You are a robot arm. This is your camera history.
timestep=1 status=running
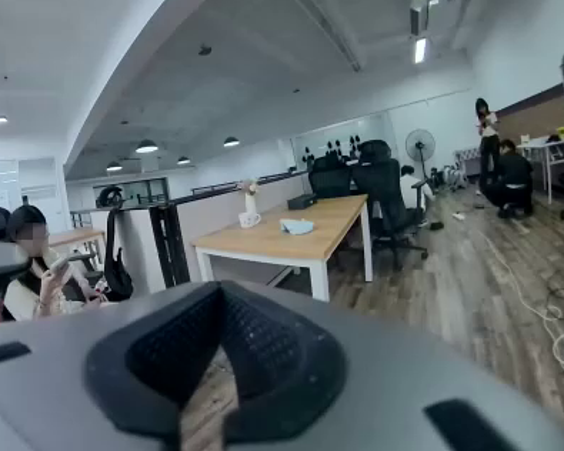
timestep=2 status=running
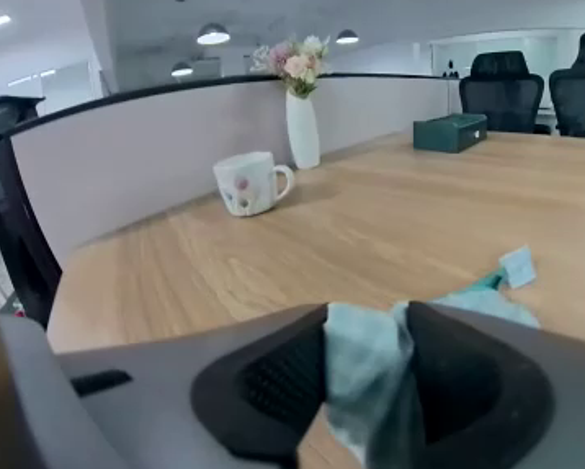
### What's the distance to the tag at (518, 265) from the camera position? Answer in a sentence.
Relative to the camera, the tag at (518, 265) sits at a depth of 0.5 feet.

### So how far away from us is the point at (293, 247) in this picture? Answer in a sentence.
In camera coordinates, the point at (293, 247) has a depth of 1.0 feet.

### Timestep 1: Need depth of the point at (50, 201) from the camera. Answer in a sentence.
The estimated depth of the point at (50, 201) from the camera is 10.2 feet.

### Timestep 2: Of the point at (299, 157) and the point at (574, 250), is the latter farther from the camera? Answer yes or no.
No.

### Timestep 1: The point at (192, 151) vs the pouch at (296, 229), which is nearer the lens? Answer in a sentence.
Of the pouch at (296, 229) and the point at (192, 151), the one nearer the lens is the pouch at (296, 229).

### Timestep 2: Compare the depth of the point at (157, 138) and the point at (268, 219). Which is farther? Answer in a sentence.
Of the point at (157, 138) and the point at (268, 219), the camera is farther from the point at (157, 138).

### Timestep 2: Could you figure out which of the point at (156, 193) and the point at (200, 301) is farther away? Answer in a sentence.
Of the point at (156, 193) and the point at (200, 301), the more remote from the camera is the point at (156, 193).

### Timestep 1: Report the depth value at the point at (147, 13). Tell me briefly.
The scene depth at the point at (147, 13) is 2.3 feet.

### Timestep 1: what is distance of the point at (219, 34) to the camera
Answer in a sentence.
The z-distance from the camera to the point at (219, 34) is 8.1 feet.

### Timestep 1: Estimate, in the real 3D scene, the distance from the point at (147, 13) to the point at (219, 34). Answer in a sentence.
Taking depth into account, the point at (147, 13) and the point at (219, 34) are 8.2 feet apart.

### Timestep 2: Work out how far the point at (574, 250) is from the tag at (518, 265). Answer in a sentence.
The direct distance between the point at (574, 250) and the tag at (518, 265) works out to 0.3 feet.

